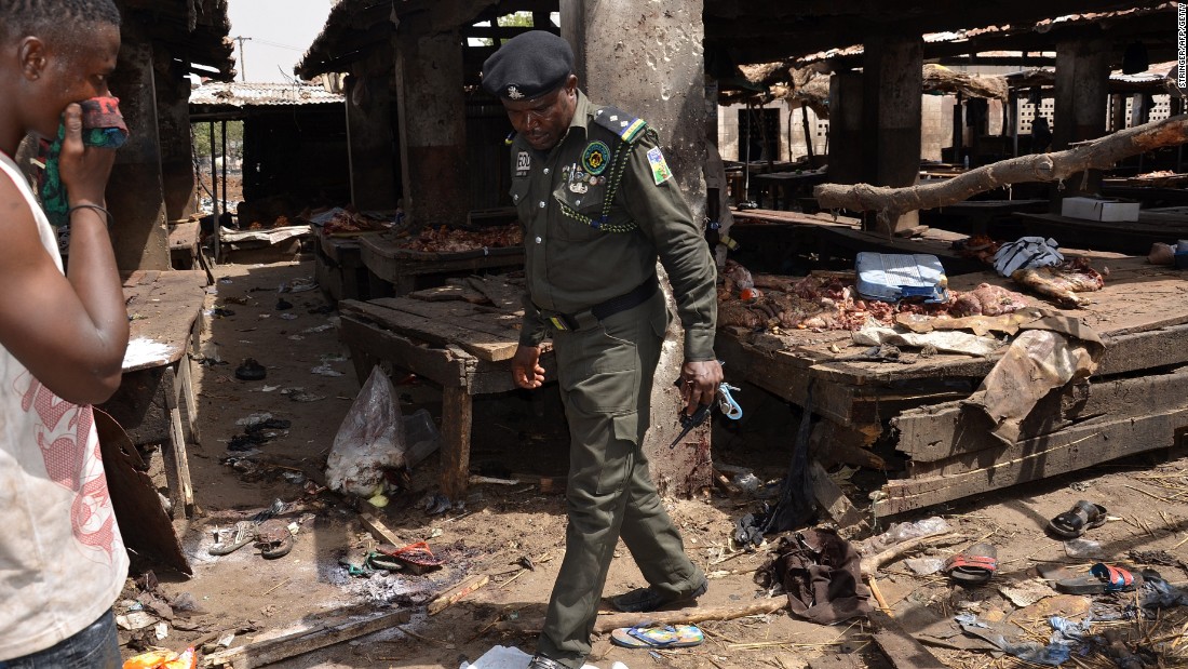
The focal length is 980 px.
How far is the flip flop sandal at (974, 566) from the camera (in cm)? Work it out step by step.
Edges: (946, 565), (997, 565)
Actual size ≈ 21.5 cm
Size in pixels = 997 - 946 = 51 px
Depth = focal length * actual size / size in pixels = 980 * 21.5 / 51 = 413.1 cm
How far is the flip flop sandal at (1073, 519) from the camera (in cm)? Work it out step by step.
Edges: (1050, 534), (1103, 506)
Actual size ≈ 27.8 cm
Size in pixels = sqrt((1103 - 1050)^2 + (534 - 506)^2) = 60 px
Depth = focal length * actual size / size in pixels = 980 * 27.8 / 60 = 454.1 cm
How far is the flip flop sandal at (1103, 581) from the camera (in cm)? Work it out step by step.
Edges: (1055, 582), (1141, 577)
Actual size ≈ 35.7 cm
Size in pixels = sqrt((1141 - 1055)^2 + (582 - 577)^2) = 86 px
Depth = focal length * actual size / size in pixels = 980 * 35.7 / 86 = 406.8 cm
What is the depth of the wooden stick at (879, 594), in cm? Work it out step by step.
Edges: (868, 575), (888, 617)
Actual size ≈ 19.1 cm
Size in pixels = sqrt((888 - 868)^2 + (617 - 575)^2) = 47 px
Depth = focal length * actual size / size in pixels = 980 * 19.1 / 47 = 398.3 cm
